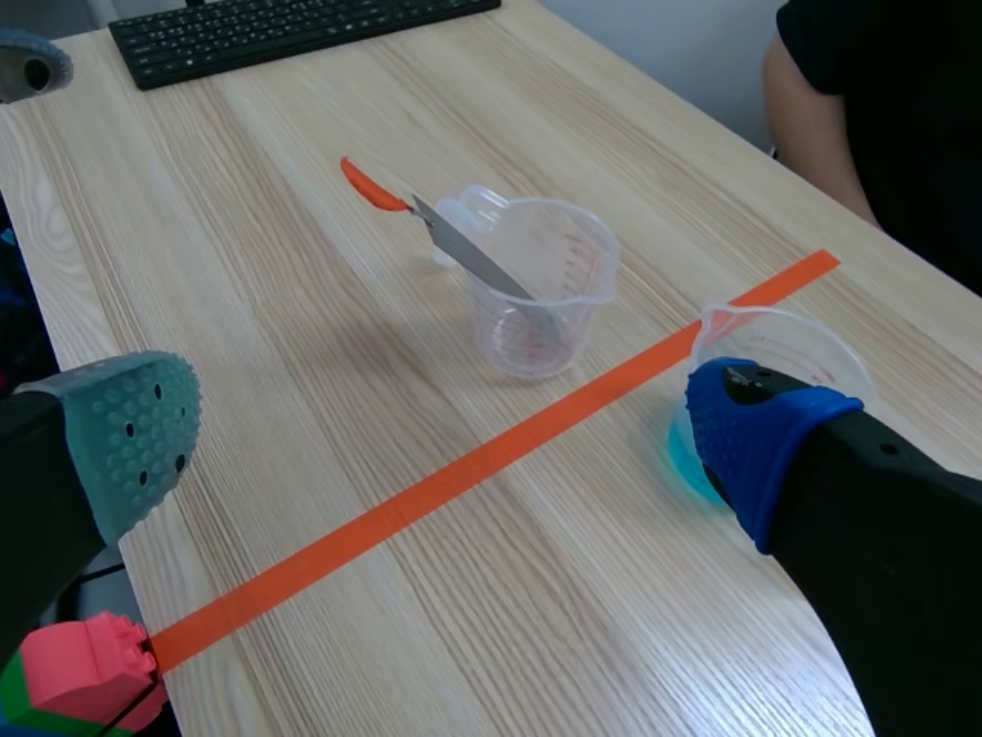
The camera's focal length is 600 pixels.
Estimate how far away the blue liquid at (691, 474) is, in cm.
34.6
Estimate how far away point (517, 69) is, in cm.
64.1
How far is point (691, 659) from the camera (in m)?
0.306
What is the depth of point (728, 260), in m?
0.484
